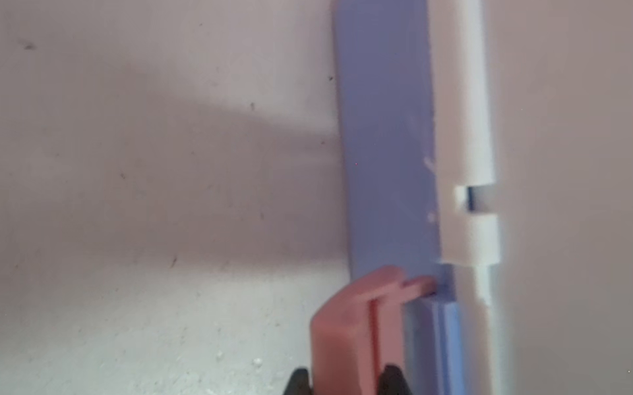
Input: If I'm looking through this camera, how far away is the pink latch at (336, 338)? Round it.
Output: 0.10 meters
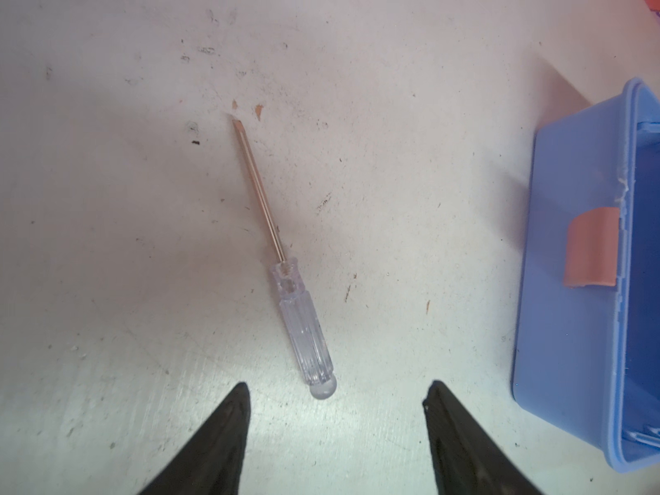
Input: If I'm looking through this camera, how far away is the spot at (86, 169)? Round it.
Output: 0.12 meters
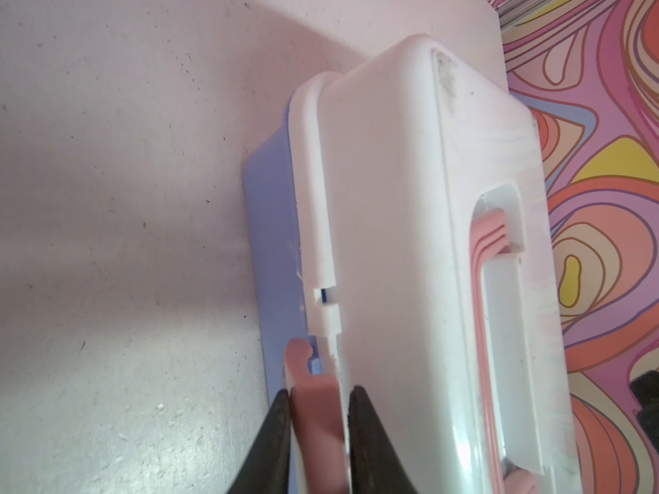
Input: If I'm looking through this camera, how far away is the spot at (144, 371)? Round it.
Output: 0.14 meters
